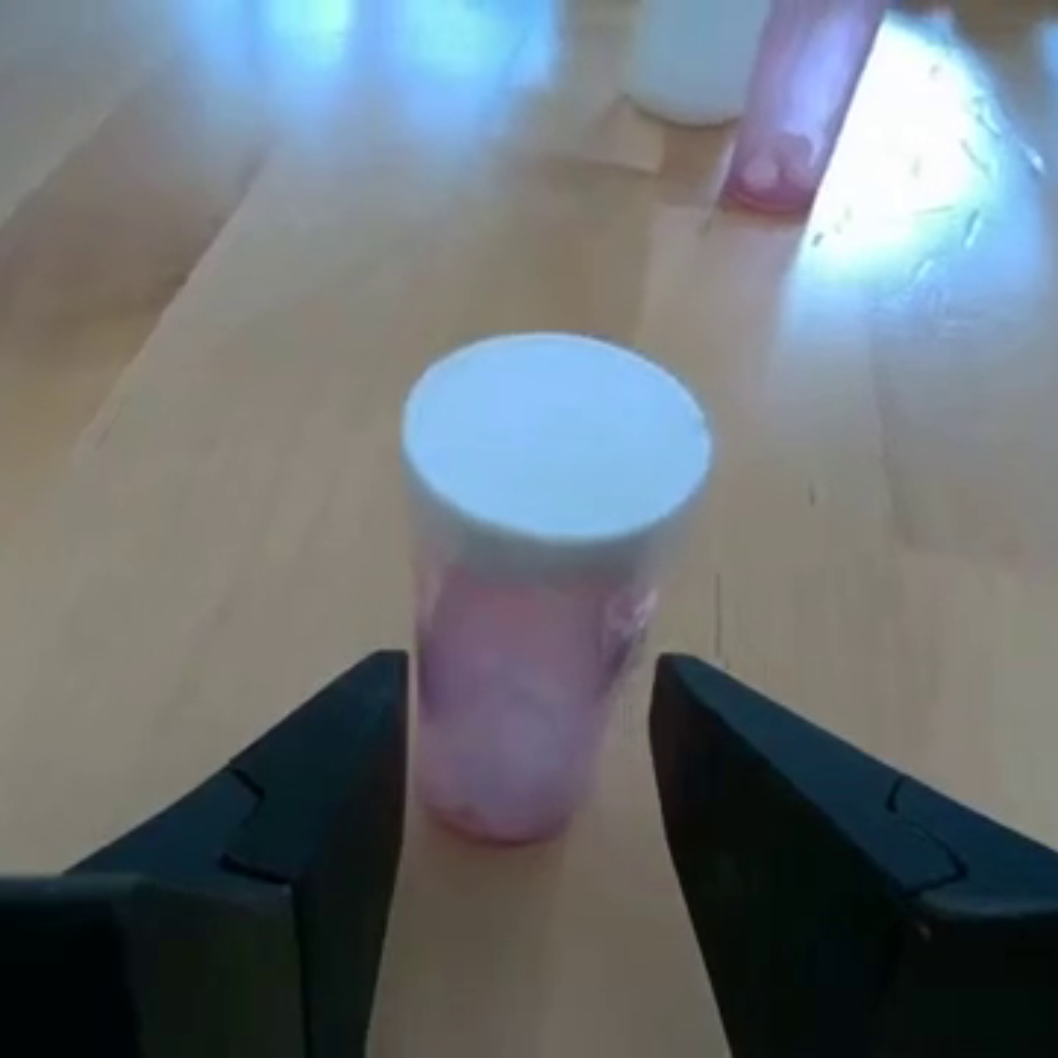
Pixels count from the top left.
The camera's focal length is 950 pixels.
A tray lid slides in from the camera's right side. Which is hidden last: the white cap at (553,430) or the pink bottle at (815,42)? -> the white cap
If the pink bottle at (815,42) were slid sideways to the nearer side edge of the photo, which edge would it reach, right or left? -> right
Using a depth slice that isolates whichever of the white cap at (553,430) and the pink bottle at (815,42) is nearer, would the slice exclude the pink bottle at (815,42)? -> yes
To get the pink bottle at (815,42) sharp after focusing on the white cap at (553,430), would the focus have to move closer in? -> no
